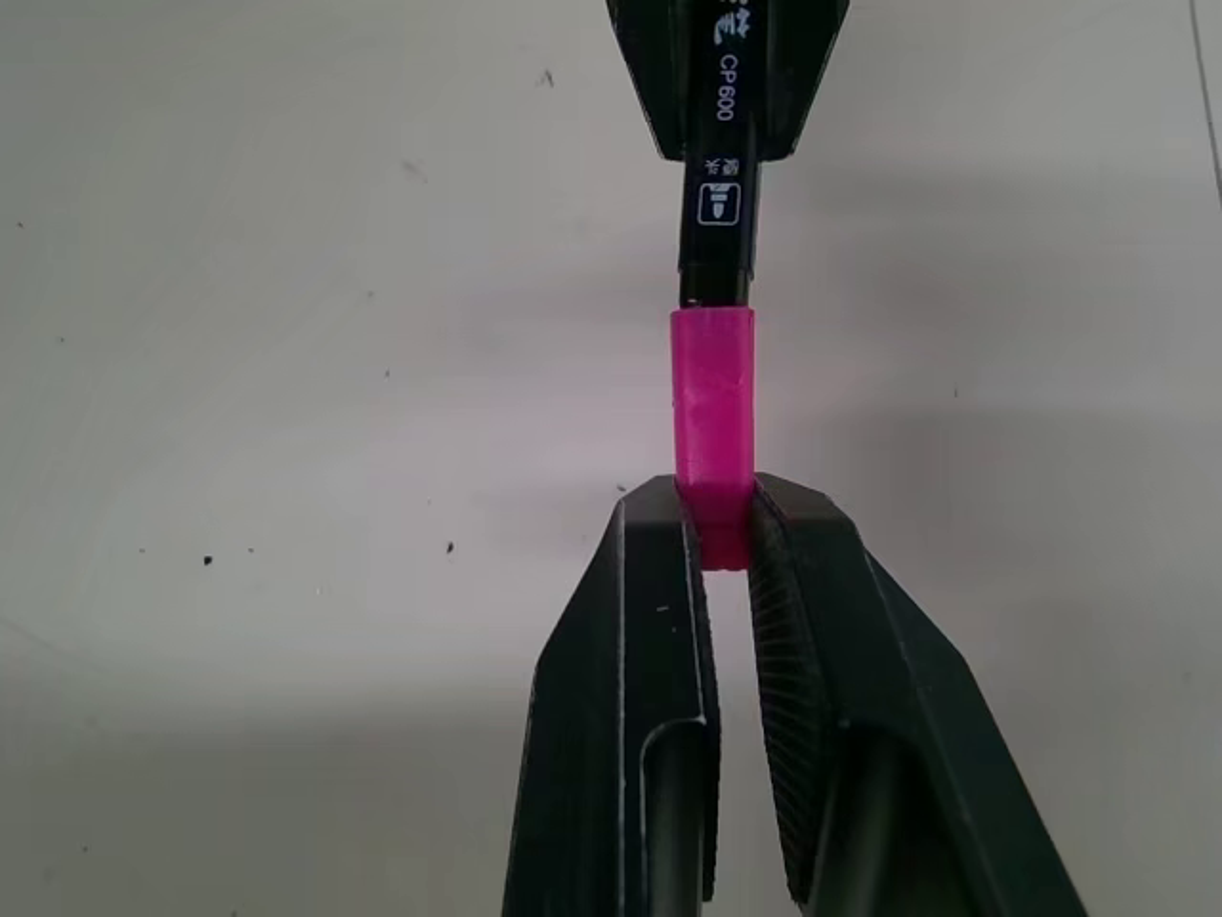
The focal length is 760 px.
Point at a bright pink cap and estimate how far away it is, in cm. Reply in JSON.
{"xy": [711, 409], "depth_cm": 9.4}
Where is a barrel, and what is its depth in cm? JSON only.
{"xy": [720, 230], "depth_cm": 9.6}
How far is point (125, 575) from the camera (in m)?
0.167
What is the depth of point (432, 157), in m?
0.184
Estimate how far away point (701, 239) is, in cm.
9.7
